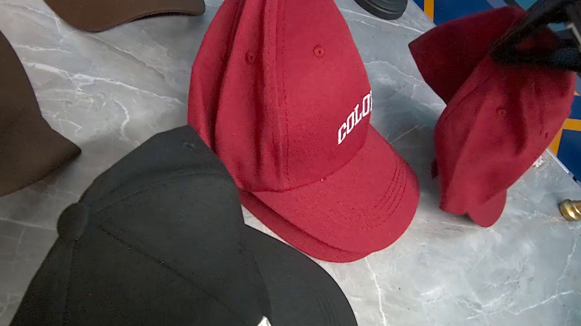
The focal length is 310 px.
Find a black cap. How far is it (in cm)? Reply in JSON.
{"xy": [228, 316], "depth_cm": 15.5}
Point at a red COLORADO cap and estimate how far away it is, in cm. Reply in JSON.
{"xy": [507, 112], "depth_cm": 28.5}
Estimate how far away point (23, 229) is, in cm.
21.6
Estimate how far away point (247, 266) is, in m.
0.171
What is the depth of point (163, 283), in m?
0.139
